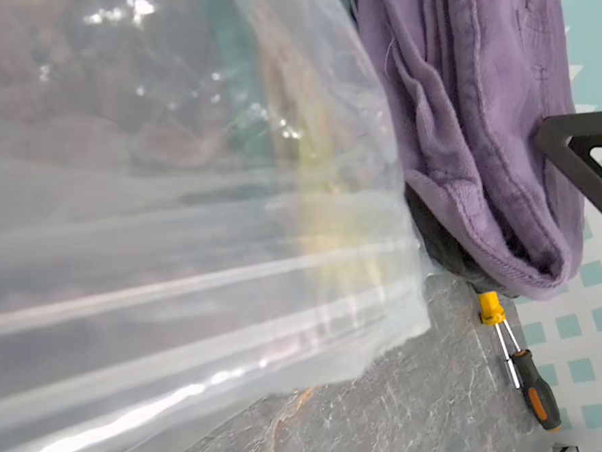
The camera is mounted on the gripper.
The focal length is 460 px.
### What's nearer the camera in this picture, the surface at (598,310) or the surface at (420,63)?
surface at (420,63)

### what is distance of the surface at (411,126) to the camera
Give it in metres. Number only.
0.238

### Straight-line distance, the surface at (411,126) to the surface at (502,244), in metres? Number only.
0.072

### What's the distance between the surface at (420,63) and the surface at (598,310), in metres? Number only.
0.560

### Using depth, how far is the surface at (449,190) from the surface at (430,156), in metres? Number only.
0.024

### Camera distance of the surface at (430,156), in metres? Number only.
0.227

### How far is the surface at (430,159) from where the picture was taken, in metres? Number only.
0.227

